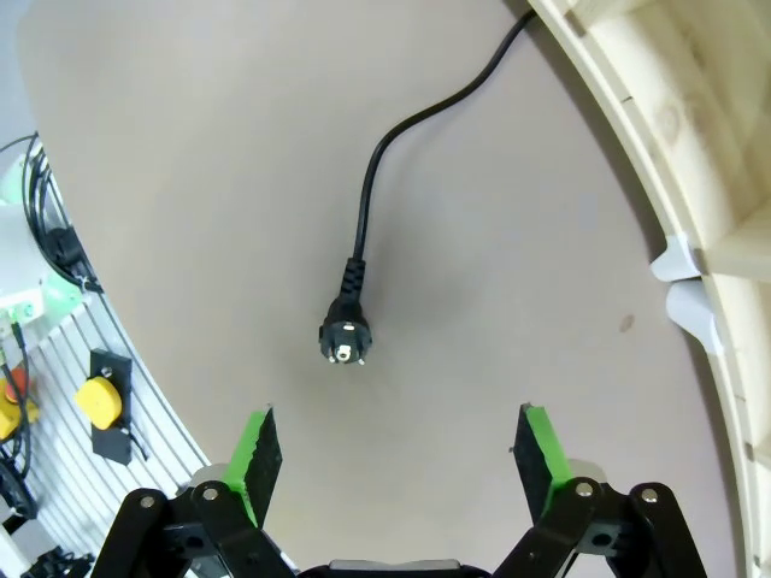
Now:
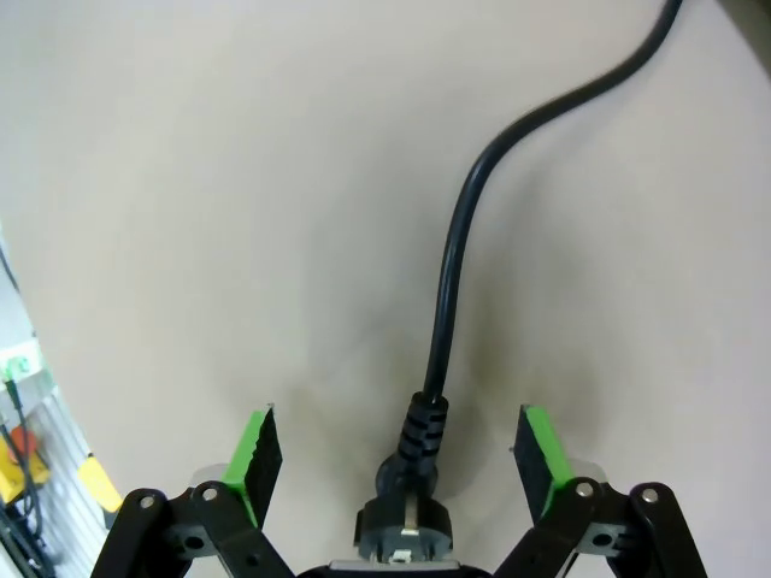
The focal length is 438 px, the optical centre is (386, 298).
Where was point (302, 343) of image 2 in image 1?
[289, 237]
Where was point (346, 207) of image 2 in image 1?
[314, 164]
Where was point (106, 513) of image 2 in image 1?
[96, 435]
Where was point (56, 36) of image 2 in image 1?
[105, 44]
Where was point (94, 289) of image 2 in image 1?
[146, 216]
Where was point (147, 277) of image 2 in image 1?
[190, 205]
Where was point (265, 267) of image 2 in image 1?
[268, 196]
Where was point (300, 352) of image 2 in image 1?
[287, 242]
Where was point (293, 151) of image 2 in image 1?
[286, 134]
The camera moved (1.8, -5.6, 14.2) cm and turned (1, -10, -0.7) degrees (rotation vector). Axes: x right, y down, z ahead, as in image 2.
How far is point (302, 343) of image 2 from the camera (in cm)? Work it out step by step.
In image 1: (289, 237)
Lens distortion: small
Corrected for the turn = (289, 237) rotated by (-1, 10, 0.7) degrees = (368, 245)
Disparity in y = 245 − 343 = -98 px
Pixels from centre = 245 − 298 = -53 px
Depth = (focal length × move down − pixels from centre × move ahead) / disparity = (438 × (-5.6) − (-53) × 14.2) / (-98) = (-2452.8 − (-752.6)) / (-98) = -1700.2 / (-98) = 17.3 cm
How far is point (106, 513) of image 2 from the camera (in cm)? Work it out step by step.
In image 1: (96, 435)
Lens distortion: too large to triangulate
Depth ≈ 37.0 cm
